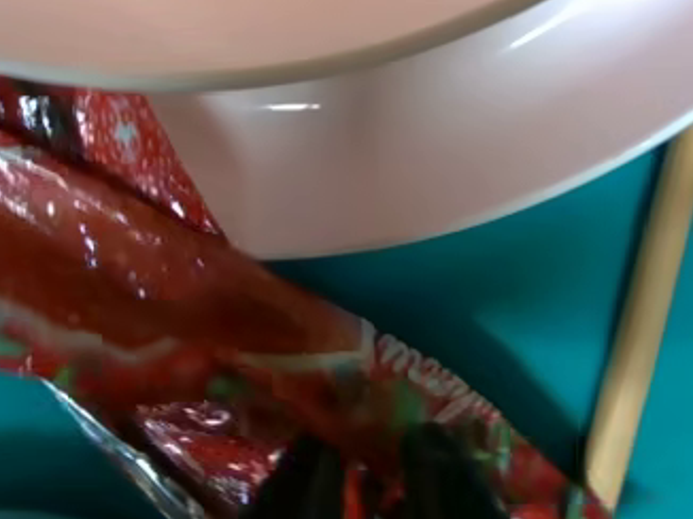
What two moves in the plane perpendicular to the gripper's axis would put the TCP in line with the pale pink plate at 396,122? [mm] Right 4mm, then up 42mm
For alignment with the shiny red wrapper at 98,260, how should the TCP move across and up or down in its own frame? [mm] Left 36mm, then up 25mm
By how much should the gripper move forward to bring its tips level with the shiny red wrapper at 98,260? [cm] 0.9cm
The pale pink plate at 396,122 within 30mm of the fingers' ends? No
